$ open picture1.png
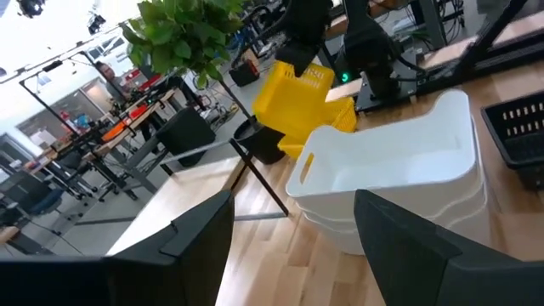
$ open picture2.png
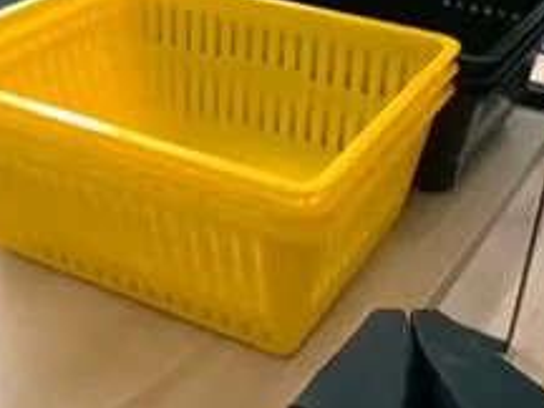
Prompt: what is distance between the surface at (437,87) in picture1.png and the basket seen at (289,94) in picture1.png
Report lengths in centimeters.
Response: 29

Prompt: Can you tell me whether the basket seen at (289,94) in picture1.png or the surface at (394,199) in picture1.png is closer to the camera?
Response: surface at (394,199) in picture1.png

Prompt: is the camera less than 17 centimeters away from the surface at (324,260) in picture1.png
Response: no

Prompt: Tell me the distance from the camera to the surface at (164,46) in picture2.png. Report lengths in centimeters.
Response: 34

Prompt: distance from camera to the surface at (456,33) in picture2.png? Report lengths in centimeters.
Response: 38

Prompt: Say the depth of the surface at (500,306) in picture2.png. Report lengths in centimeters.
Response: 50

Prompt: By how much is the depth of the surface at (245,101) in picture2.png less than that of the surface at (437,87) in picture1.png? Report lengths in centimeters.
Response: 20

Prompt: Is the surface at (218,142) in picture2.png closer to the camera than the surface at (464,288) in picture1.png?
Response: no

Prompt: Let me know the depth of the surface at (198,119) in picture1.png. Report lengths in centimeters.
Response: 377

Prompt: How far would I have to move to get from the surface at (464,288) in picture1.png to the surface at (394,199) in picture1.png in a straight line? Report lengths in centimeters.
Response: 21

